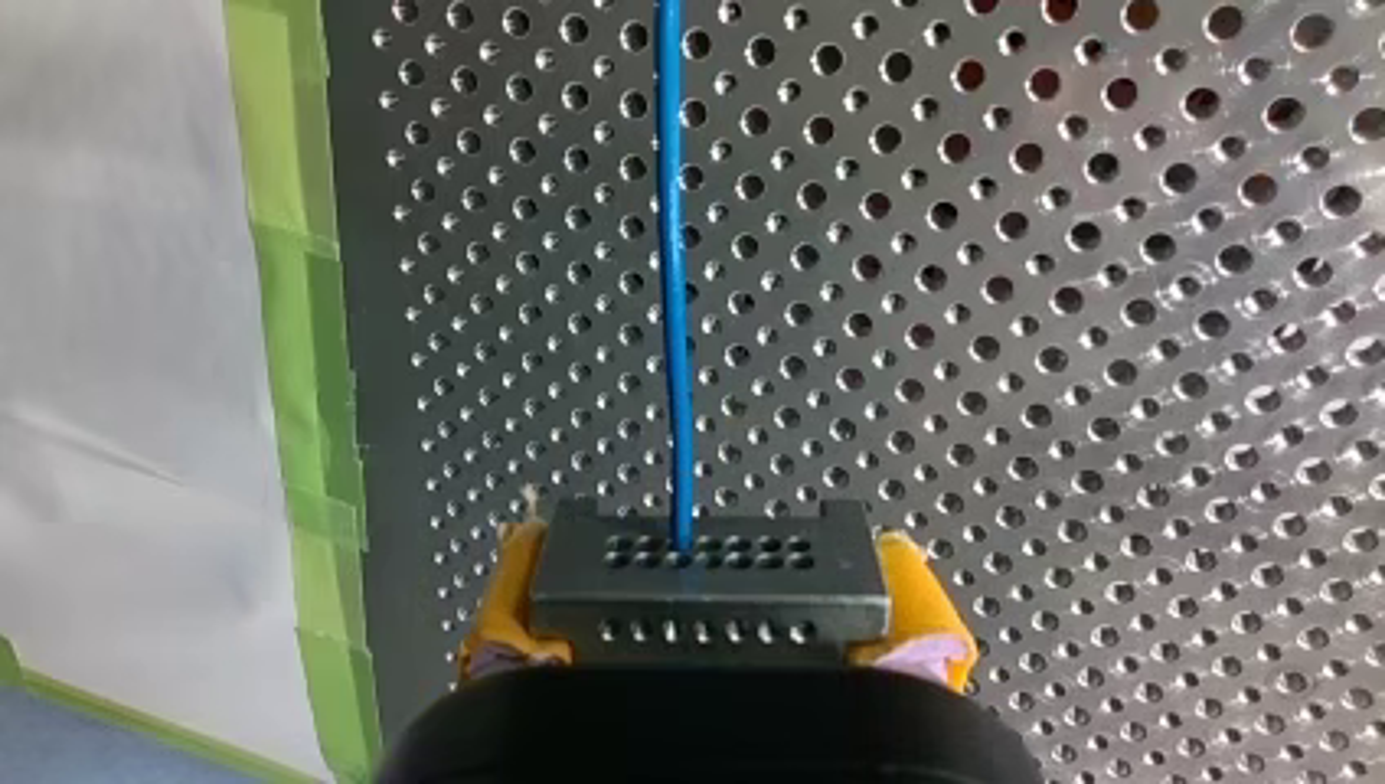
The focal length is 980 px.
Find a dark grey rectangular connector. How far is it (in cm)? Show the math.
Location: (772, 596)
Edge pixels: (534, 581), (884, 585)
Apparent size = √((884 − 534)² + (585 − 581)²) = 350 px
Physical size ≈ 4.0 cm
Depth = focal length × physical size / apparent size = 980 × 4.0 / 350 = 11.2 cm
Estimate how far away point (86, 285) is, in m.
0.45
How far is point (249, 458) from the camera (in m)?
0.46
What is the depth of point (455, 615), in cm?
45.9
